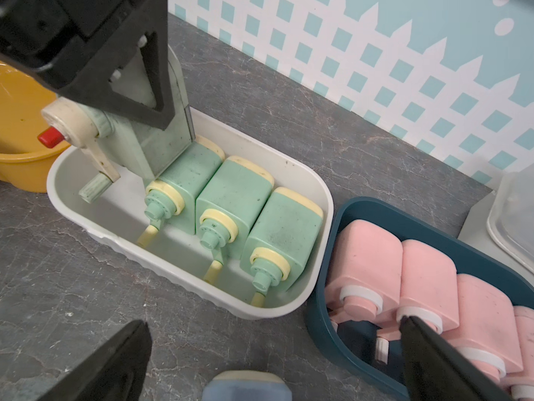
Tell me whether the dark blue bin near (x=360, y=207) is left or right of the end effector.
The lateral correction needed for the dark blue bin is to the right.
Tool tip moves 30 cm along its heading. Still short of the dark blue bin afterwards? Reply YES or NO.
NO
